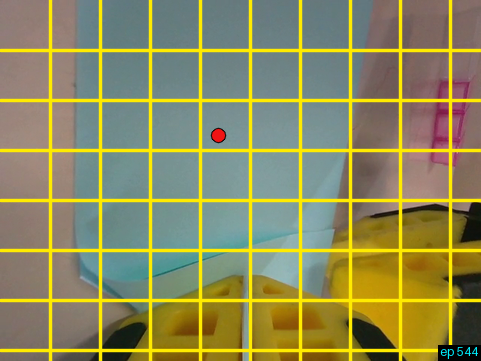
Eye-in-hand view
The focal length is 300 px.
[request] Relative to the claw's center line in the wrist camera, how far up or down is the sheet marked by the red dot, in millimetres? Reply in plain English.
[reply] On the wrist cam picture, the sheet marked by the red dot is away from where the fingers aim, vertically, by 48mm up.
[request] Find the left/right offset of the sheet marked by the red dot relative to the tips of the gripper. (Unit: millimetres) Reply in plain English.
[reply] Relative to the jaws, the side-to-side position of the sheet marked by the red dot is 8mm left.
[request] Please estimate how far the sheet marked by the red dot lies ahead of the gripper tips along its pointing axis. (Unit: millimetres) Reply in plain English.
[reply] In the pointing direction, the distance still to close between the jaws and the sheet marked by the red dot is 8mm.
